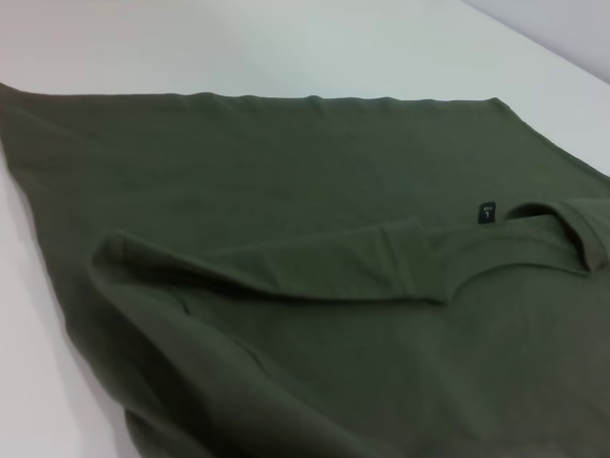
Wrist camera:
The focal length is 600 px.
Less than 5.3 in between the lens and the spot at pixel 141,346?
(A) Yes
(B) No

B

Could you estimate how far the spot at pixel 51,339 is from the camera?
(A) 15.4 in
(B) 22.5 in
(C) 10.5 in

C

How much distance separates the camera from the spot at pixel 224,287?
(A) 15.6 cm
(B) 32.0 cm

B

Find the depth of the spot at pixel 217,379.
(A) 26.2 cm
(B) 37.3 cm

A

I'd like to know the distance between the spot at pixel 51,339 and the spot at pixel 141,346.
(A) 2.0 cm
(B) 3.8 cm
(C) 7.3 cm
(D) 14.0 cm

B

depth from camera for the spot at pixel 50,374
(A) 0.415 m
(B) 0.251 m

B

